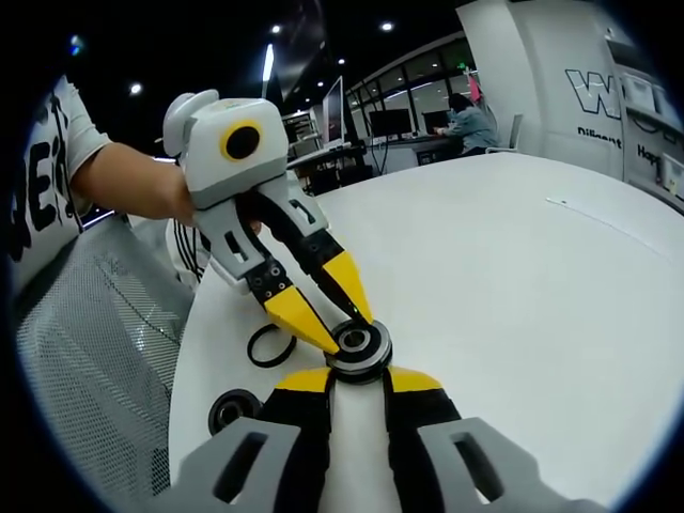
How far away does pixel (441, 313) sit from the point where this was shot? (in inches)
Pixel (441, 313) sits 6.0 inches from the camera.
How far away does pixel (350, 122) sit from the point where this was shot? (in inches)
Pixel (350, 122) sits 25.7 inches from the camera.
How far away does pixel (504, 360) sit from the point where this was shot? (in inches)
Pixel (504, 360) sits 4.1 inches from the camera.
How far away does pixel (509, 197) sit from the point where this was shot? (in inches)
Pixel (509, 197) sits 12.3 inches from the camera.
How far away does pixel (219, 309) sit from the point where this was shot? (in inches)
Pixel (219, 309) sits 8.8 inches from the camera.
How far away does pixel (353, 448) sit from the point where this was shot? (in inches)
Pixel (353, 448) sits 3.4 inches from the camera.
